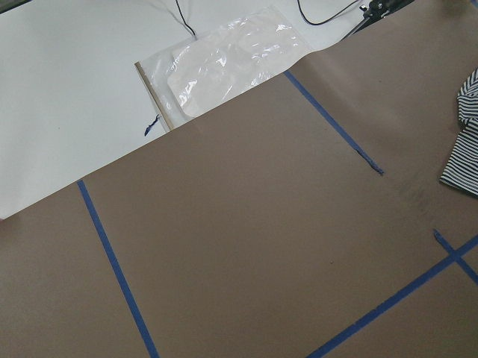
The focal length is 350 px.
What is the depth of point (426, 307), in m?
0.438
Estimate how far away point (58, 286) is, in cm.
49.0
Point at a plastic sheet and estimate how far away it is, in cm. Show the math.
Location: (198, 74)
Endpoints: (156, 94), (293, 28)
Span in the image = sqrt((293 - 156)^2 + (94 - 28)^2) = 152 px
Physical span ≈ 36.0 cm
Distance from the camera = focal length * physical span / span in the image = 350 * 36.0 / 152 = 82.9 cm
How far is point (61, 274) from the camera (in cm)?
49.7
